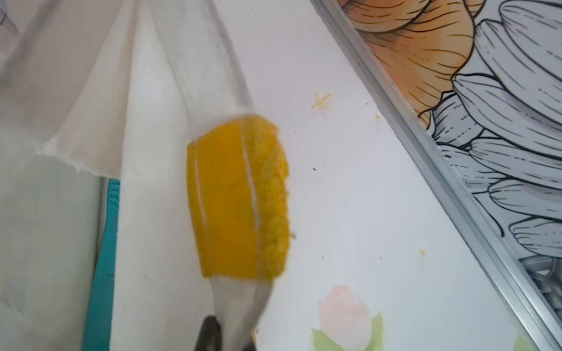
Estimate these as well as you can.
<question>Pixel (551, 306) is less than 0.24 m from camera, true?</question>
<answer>no</answer>
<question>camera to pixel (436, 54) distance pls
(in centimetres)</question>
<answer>33 cm</answer>
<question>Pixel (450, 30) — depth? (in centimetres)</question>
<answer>31 cm</answer>
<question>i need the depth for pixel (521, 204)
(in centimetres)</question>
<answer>34 cm</answer>
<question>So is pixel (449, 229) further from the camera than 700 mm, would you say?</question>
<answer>no</answer>
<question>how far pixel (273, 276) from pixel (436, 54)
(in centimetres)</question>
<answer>31 cm</answer>
